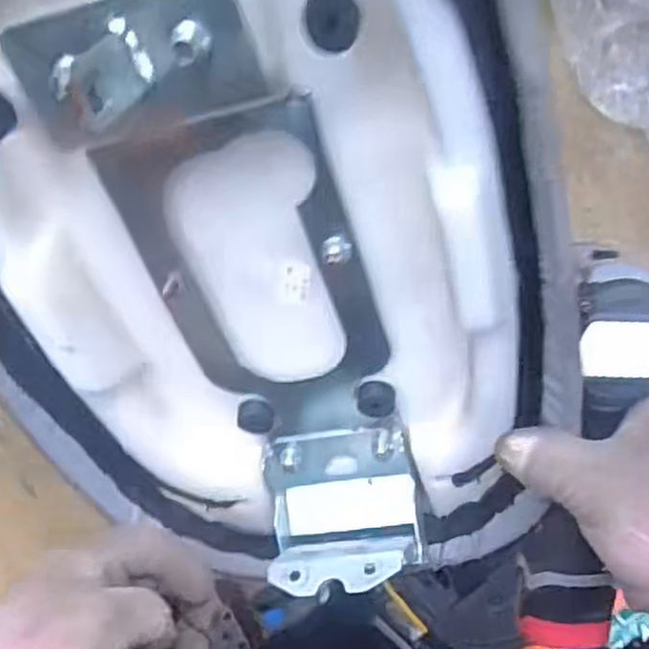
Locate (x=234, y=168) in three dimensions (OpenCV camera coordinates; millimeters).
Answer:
(-37, -64, 334)

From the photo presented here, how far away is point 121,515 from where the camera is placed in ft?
1.38

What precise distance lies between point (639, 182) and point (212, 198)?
1.23 m

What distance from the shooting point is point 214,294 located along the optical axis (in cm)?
37.3

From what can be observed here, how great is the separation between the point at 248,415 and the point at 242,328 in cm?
5.6

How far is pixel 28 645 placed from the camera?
30.8 centimetres

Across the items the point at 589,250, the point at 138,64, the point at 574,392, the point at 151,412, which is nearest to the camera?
the point at 138,64

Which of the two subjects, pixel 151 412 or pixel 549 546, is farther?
pixel 151 412

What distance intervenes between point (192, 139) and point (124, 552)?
0.19 m

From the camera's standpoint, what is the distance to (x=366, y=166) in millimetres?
326

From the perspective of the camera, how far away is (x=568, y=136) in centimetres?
144.0

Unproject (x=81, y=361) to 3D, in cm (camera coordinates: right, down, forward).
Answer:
(-11.7, 2.0, 37.9)

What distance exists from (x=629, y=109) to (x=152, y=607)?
134.1 centimetres

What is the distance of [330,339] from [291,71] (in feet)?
0.41

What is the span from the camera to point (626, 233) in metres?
1.37

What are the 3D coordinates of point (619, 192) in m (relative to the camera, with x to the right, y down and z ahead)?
(0.544, -0.238, 1.393)

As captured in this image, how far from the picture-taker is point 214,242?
35.8 centimetres

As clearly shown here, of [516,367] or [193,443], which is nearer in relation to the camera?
[516,367]

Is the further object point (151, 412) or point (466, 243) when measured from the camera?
point (151, 412)

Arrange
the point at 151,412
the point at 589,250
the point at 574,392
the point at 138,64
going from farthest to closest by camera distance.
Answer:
the point at 151,412, the point at 589,250, the point at 574,392, the point at 138,64

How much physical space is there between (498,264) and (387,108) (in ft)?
0.25

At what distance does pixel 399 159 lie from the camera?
32.5cm

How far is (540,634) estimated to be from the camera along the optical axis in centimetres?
37.7
